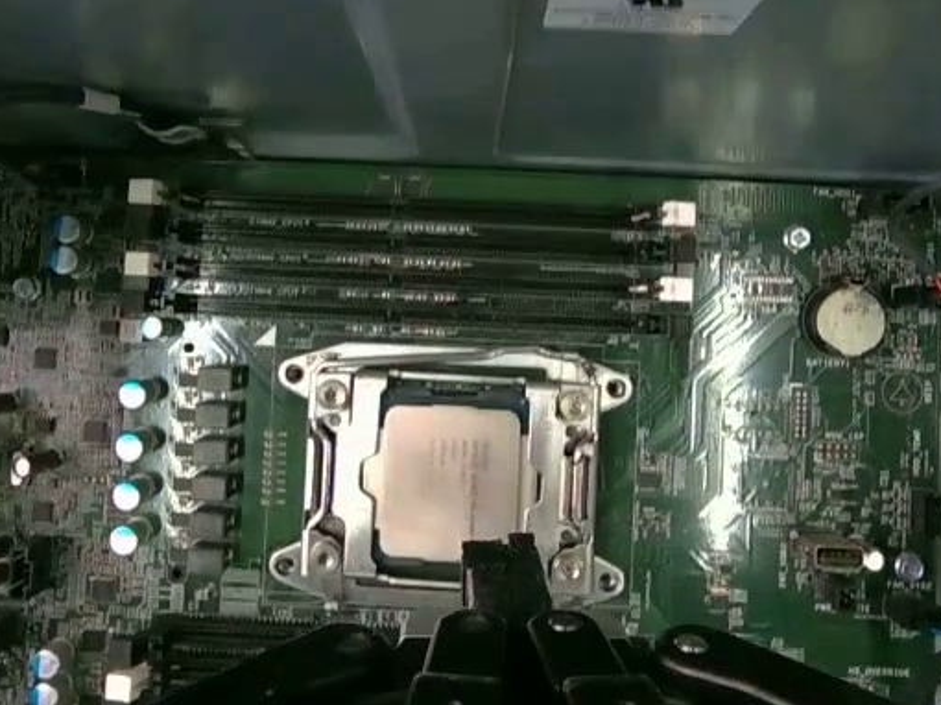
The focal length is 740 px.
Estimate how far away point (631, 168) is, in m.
0.213
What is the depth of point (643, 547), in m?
0.212
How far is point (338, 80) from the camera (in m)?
0.151
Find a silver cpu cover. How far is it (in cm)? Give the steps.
Pixel: (440, 445)
Opposite edges: (307, 471), (594, 482)
Span in pixels = sqrt((594 - 307)**2 + (482 - 471)**2) = 287 px
Physical span ~ 8.2 cm
Distance from the camera = focal length * physical span / span in pixels = 740 * 8.2 / 287 = 21.1 cm
